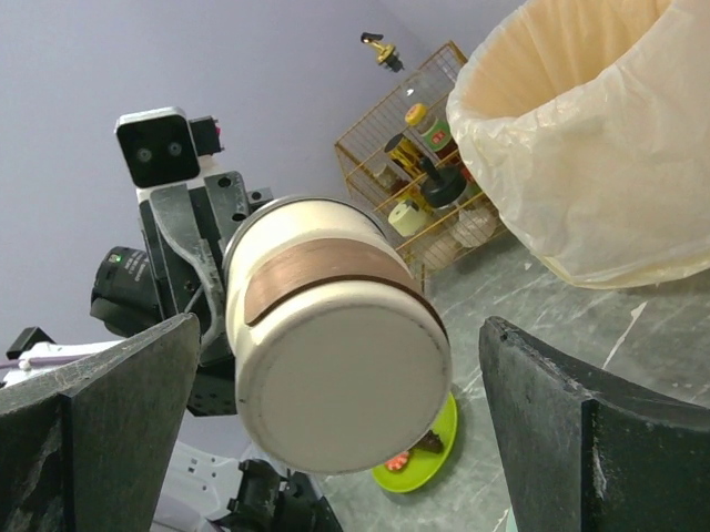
> farther from camera: pixel (206, 413) than pixel (558, 369)?
Options: No | Yes
Yes
> Using depth, how far is pixel (411, 308) from pixel (631, 468)?
Options: 4.0 cm | 7.5 cm | 14.0 cm | 2.1 cm
7.5 cm
> Quick check: how far is pixel (214, 24) from pixel (660, 232)?
Options: 308.0 cm | 70.9 cm | 188.7 cm | 115.7 cm
70.9 cm
> Checking: how far is pixel (203, 398) from my camera right now?
Options: 8.6 cm | 18.1 cm | 38.1 cm
38.1 cm
> In this picture, how far from the camera is pixel (631, 468)?
Options: 6.5 cm | 3.5 cm | 1.8 cm | 1.0 cm
6.5 cm
